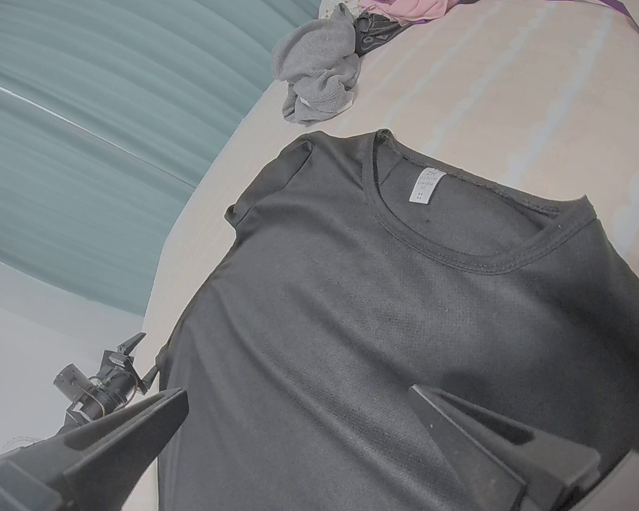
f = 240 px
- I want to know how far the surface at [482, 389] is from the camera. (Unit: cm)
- 9.8 cm
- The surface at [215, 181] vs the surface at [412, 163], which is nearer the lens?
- The surface at [412, 163]
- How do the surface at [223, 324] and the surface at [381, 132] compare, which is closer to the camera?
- The surface at [381, 132]
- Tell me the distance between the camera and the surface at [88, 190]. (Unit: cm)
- 122.1 cm
